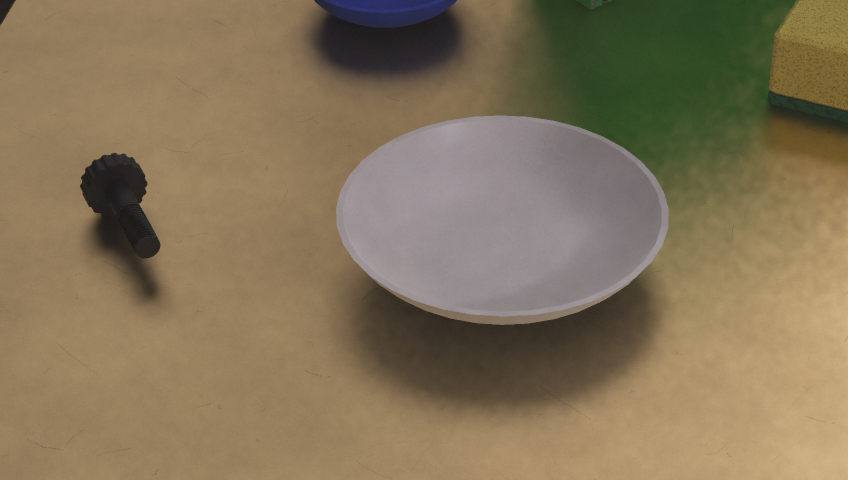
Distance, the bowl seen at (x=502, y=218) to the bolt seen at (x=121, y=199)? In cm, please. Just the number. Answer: 17.0
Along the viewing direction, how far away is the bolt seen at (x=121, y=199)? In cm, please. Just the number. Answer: 88.2
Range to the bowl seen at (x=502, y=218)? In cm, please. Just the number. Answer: 89.3
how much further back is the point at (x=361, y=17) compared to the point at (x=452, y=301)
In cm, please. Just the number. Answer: 15.6
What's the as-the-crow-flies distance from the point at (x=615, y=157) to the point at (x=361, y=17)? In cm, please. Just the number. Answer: 17.9
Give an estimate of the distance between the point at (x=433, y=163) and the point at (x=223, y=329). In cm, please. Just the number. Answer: 13.1
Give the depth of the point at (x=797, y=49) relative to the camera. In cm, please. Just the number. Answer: 94.4
